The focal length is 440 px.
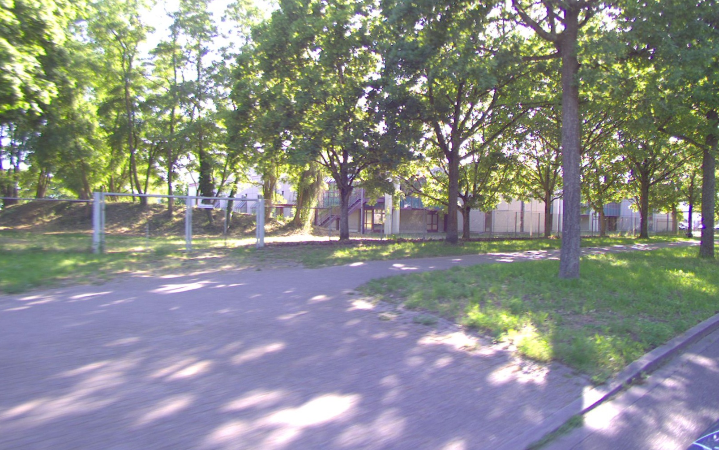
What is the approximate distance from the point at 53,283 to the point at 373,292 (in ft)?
19.1

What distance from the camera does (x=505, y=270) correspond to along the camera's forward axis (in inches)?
393

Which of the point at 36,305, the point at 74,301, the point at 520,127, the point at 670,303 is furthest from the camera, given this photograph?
the point at 520,127

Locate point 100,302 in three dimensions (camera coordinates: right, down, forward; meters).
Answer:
(-3.94, 1.14, 6.69)

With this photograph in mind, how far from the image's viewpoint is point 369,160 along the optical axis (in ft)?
71.1

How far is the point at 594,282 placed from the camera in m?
9.02

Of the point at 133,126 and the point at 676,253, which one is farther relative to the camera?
the point at 133,126

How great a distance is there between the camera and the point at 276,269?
1068 cm

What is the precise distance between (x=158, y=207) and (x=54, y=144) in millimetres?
7523

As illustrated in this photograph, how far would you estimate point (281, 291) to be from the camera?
792 centimetres

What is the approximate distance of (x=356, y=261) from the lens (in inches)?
484

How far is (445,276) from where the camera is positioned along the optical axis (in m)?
9.37

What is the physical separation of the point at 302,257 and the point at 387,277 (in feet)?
12.9

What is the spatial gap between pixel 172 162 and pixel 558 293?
92.1ft

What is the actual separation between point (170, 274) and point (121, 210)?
2374 centimetres

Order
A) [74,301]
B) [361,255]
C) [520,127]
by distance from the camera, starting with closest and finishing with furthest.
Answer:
[74,301] < [361,255] < [520,127]

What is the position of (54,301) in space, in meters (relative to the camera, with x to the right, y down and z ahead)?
(-4.69, 1.14, 6.75)

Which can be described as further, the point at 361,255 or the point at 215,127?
the point at 215,127

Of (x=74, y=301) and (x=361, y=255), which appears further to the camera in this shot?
(x=361, y=255)

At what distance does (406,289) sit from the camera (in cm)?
807

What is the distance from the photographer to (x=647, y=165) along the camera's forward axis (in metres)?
35.0

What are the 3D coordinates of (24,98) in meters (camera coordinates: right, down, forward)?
(-10.56, -3.82, 13.77)

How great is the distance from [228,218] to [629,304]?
2636 cm
